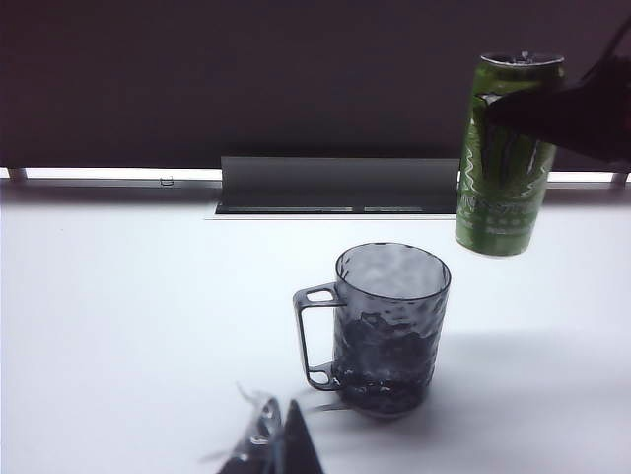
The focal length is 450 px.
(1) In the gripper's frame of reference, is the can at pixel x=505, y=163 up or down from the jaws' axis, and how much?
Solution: 2.7 centimeters down
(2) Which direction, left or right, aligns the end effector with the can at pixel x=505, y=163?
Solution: Right
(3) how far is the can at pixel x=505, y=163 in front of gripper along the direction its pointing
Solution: ~23.7 centimeters
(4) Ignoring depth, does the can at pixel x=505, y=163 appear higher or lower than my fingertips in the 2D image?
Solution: Higher
